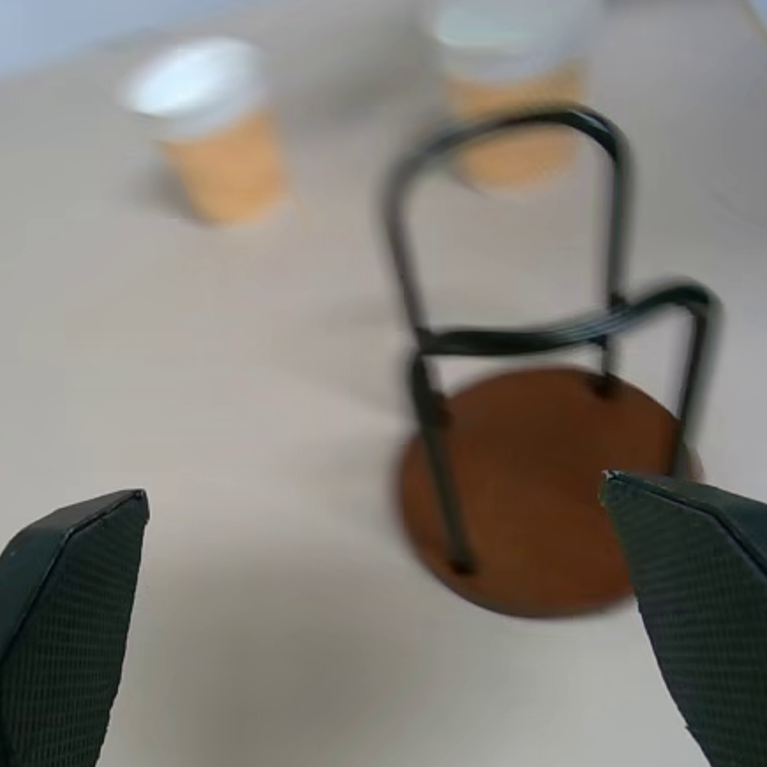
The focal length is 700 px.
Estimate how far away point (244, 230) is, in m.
0.393
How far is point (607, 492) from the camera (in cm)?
10.3
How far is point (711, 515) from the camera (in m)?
0.077
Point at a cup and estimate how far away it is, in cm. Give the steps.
Pixel: (198, 94)
Opposite edges: (158, 144), (272, 120)
Apparent size = sqrt((272 - 158)**2 + (144 - 120)**2) = 116 px
Physical size ~ 6.5 cm
Distance = focal length * physical size / apparent size = 700 * 6.5 / 116 = 39.2 cm
